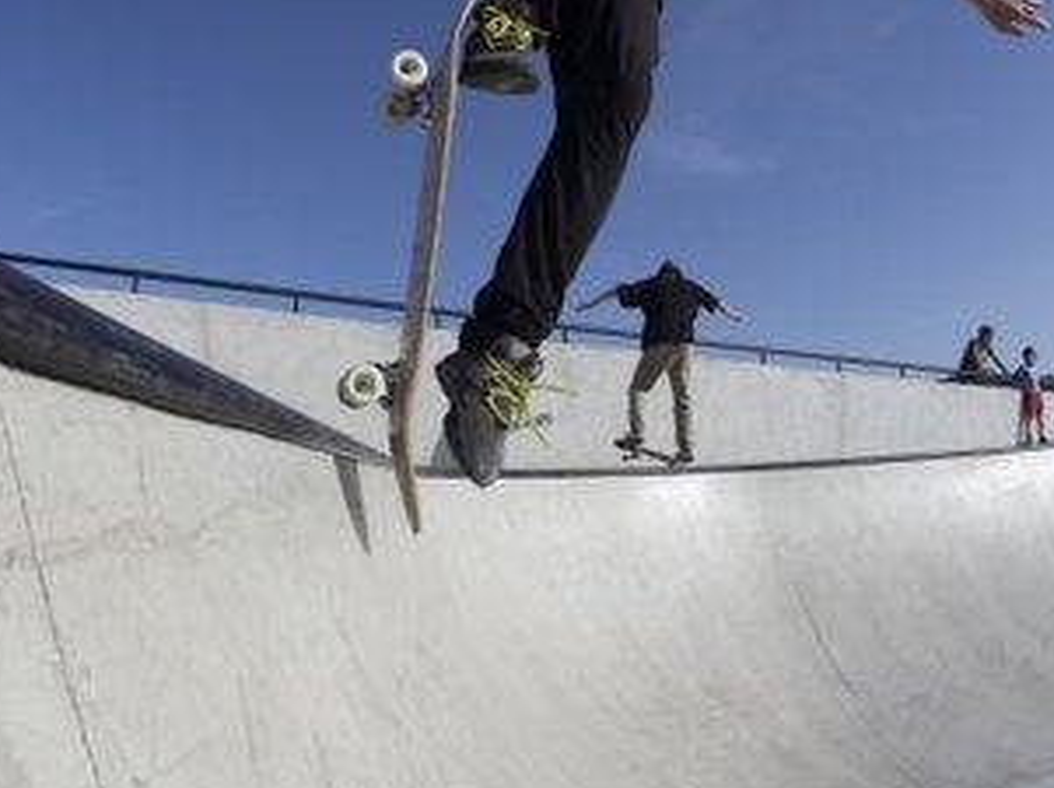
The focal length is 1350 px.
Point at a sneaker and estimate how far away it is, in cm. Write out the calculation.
Pixel: (488, 404)
Edge pixels: (470, 478), (502, 341)
Size in pixels = √((502 − 470)² + (478 − 341)²) = 141 px
Actual size ≈ 19.9 cm
Distance = focal length × actual size / size in pixels = 1350 × 19.9 / 141 = 190.5 cm
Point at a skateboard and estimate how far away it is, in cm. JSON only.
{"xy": [425, 246], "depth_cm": 195.3}
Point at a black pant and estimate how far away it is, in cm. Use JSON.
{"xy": [590, 33], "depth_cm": 197.6}
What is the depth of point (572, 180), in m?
1.918
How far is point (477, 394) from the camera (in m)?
1.917
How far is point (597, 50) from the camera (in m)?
1.961
